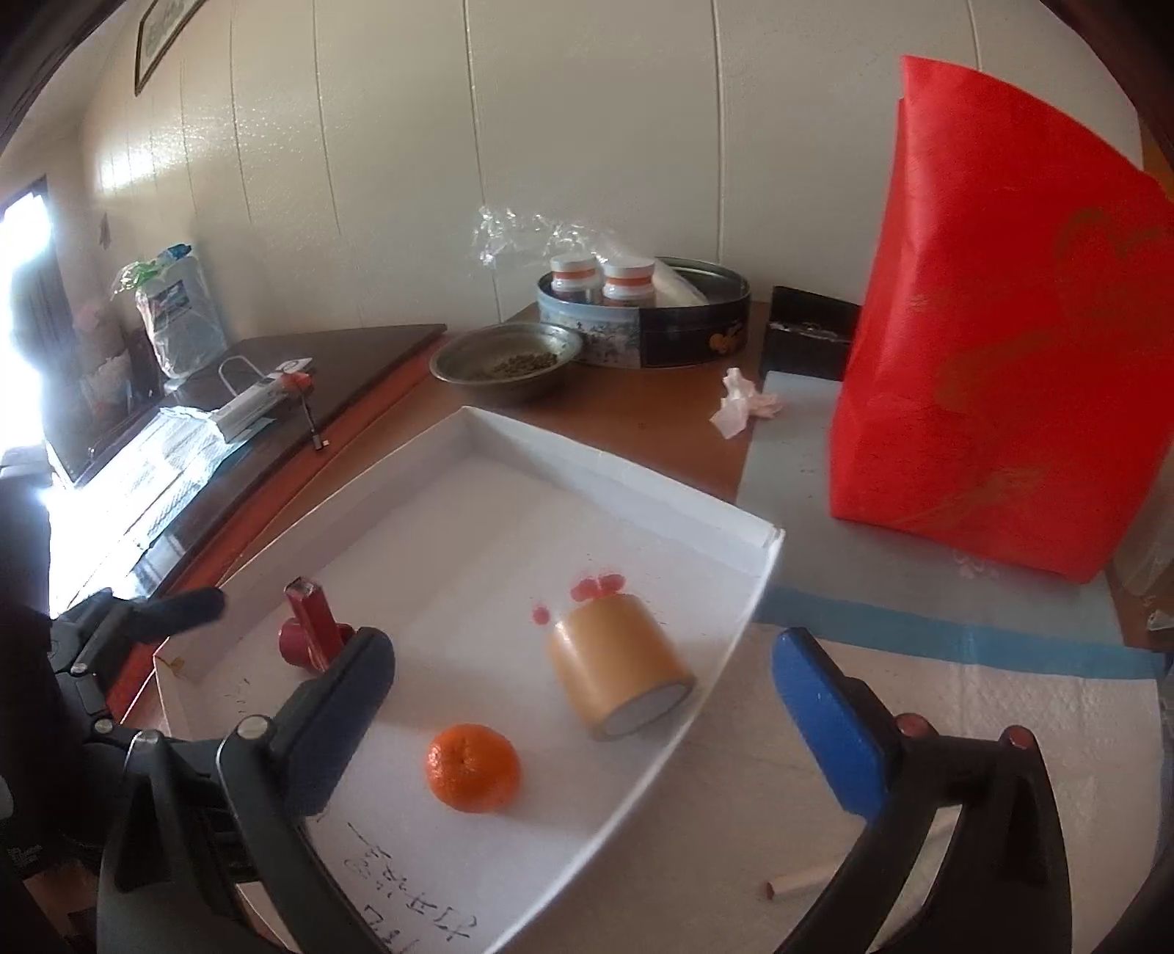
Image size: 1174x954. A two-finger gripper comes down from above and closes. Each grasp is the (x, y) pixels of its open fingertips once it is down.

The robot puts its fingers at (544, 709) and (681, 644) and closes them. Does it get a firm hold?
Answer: Yes

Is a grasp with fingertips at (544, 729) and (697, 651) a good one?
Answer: Yes

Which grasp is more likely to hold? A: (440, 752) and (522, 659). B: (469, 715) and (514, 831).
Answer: B

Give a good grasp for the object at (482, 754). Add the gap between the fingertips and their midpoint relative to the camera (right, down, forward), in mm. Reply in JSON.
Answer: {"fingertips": [[434, 821], [522, 725]], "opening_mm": 64, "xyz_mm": [-47, 124, 170]}

